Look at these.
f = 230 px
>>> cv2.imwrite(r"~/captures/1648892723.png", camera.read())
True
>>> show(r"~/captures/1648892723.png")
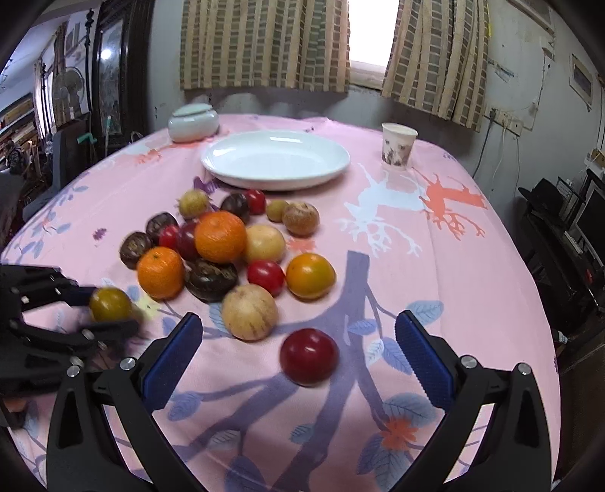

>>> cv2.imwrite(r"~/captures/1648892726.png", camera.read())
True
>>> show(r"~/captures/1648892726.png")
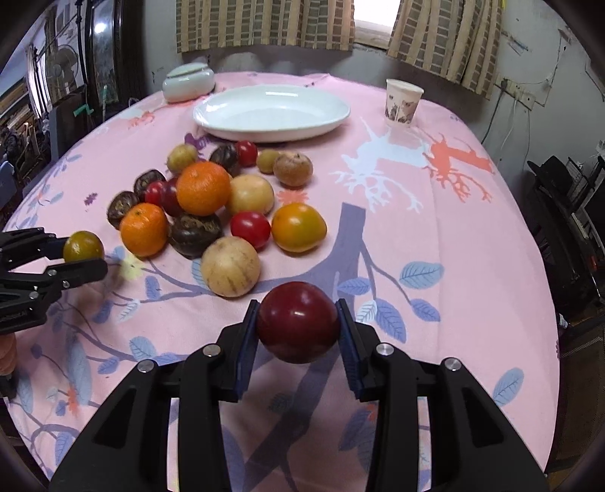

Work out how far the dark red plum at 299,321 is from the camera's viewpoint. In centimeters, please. 9.1cm
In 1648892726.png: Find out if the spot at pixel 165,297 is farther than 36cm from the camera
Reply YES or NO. NO
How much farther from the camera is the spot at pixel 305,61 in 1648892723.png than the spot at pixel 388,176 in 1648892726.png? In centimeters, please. 51.7cm
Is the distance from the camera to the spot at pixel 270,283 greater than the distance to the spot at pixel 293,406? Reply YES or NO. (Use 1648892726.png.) YES
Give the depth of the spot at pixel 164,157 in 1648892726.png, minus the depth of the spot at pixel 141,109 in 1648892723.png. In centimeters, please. -79.0cm
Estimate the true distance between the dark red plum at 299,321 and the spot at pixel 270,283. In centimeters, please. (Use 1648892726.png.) 8.1cm
